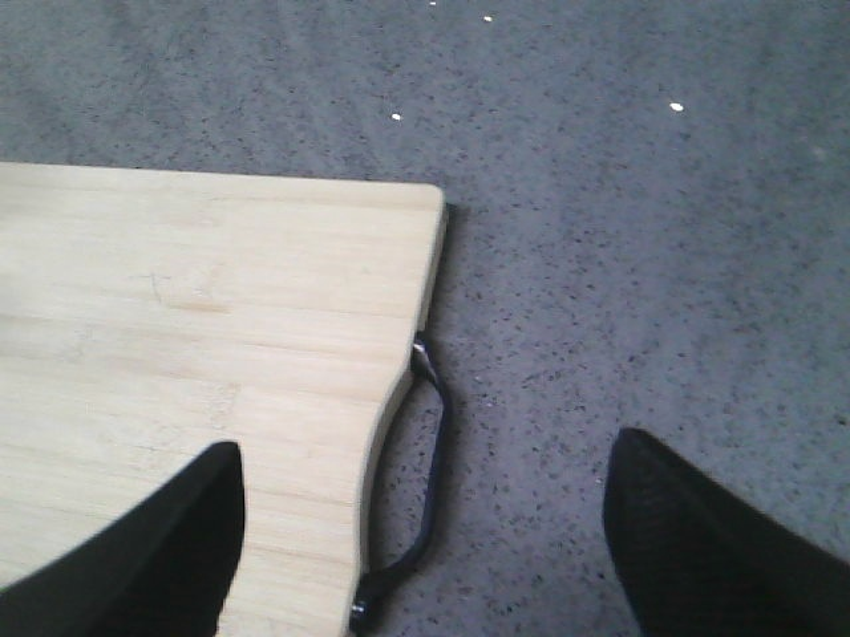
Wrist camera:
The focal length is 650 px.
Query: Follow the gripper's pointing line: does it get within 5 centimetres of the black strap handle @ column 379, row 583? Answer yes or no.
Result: no
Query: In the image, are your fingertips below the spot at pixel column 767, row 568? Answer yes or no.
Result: No.
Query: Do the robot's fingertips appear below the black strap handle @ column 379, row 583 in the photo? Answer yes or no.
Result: No.
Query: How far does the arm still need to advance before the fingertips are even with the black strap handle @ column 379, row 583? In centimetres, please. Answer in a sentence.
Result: The forward offset of the black strap handle @ column 379, row 583 from the gripper's fingertips along the gripper's axis is 7.5 centimetres.
